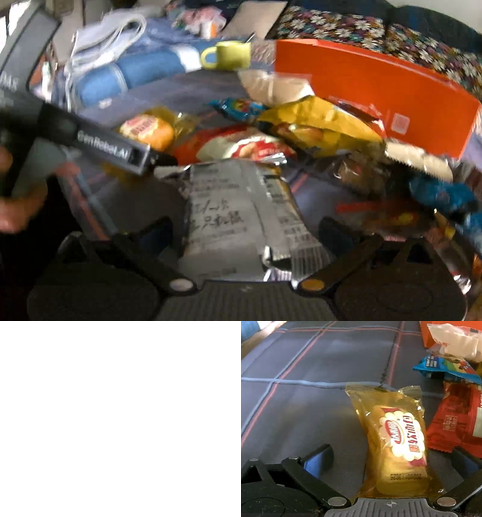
the white packet at pixel column 467, row 343–the plaid-covered table at pixel column 295, row 367 distance: 9 inches
camera-to-yellow cracker packet at pixel column 395, row 445 distance: 5 inches
the white packet at pixel column 467, row 343 to the red packet at pixel column 469, row 420 depth separation: 1 inch
proximity winner the plaid-covered table at pixel column 295, row 367 vs the spot at column 438, row 375: the spot at column 438, row 375
